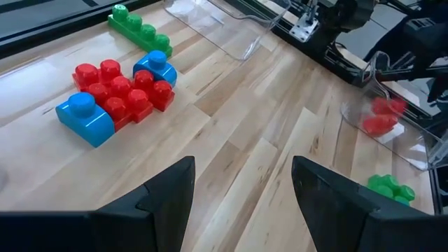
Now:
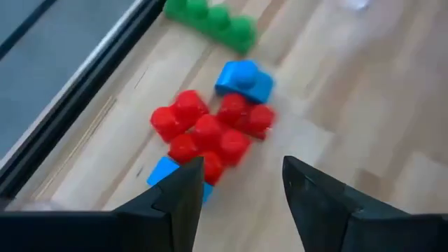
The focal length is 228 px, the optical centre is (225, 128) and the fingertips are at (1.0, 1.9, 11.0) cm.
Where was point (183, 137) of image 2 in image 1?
[99, 84]
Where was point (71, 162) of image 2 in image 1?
out of view
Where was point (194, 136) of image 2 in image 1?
[108, 86]
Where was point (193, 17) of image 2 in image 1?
[128, 28]
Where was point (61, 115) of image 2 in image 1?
out of view
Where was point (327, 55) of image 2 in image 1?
[215, 76]
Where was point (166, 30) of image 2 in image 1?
[105, 31]
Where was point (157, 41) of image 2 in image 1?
[95, 35]
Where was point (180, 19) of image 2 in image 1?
[118, 27]
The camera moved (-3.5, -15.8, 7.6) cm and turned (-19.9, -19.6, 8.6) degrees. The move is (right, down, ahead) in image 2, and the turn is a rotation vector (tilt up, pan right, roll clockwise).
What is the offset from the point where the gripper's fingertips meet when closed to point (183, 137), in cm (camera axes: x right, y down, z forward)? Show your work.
In image 1: (99, 84)
Lens distortion: small
With the camera's turn undone = (99, 84) rotated by (19.9, 19.6, -8.6) degrees = (169, 18)
Disparity in y = 18 − 137 = -119 px
Pixels from centre = 18 − 128 = -110 px
Depth = (focal length × move down − pixels from centre × move ahead) / disparity = (228 × (-15.8) − (-110) × 7.6) / (-119) = (-3602.4 − (-836)) / (-119) = -2766.4 / (-119) = 23.2 cm
Right of the camera = (x − centre x) × depth / focal length = (183 − 225) × 23.2 / 228 = -4.3 cm
Down from the camera = (y − centre y) × depth / focal length = (137 − 128) × 23.2 / 228 = 0.9 cm
From the fingertips = (right, down, depth) − fingertips = (-4.3, 0.9, 23.2) − (1.0, 1.9, 11.0) = (-5.3, -1.0, 12.2) cm
Between the fingers? no
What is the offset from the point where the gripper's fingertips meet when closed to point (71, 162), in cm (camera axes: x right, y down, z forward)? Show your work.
In image 1: out of view, so can't triangulate
Estimated depth ≈ 26.8 cm
Right of the camera ≈ -18.3 cm
Down from the camera ≈ 4.1 cm
From the fingertips = (right, down, depth) − fingertips = (-18.3, 4.1, 26.8) − (1.0, 1.9, 11.0) = (-19.3, 2.2, 15.8) cm
Between the fingers? no
